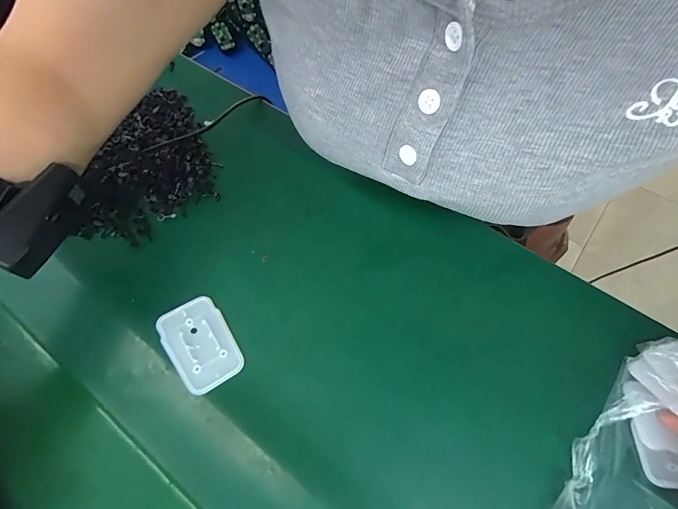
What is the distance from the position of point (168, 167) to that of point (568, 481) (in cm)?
39.6

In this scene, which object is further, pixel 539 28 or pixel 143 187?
pixel 143 187

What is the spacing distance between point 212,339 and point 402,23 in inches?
9.44

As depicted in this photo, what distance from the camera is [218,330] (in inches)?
11.07

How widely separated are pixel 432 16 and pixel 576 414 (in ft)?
0.860

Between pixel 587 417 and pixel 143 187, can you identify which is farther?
pixel 143 187

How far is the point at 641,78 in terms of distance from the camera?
0.496 ft

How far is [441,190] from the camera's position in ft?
0.691

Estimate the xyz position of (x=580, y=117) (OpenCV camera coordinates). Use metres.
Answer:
(0.112, -0.064, 0.167)

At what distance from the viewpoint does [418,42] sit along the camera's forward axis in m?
0.171

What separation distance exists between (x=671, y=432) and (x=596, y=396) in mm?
46

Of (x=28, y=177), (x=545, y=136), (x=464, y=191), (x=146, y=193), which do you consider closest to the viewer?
(x=545, y=136)

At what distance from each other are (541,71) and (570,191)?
66mm

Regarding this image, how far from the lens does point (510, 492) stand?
23.5 centimetres

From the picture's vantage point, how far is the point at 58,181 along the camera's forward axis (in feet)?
0.745

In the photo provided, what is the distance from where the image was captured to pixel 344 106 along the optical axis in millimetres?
207

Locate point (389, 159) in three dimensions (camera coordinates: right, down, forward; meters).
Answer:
(0.030, -0.056, 0.214)

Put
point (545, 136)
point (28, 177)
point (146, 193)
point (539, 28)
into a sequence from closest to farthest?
1. point (539, 28)
2. point (545, 136)
3. point (28, 177)
4. point (146, 193)

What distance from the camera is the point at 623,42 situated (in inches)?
5.63

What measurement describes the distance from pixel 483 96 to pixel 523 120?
0.023 m

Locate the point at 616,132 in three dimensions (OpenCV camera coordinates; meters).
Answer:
(0.128, -0.056, 0.166)

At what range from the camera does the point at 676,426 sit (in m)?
0.233
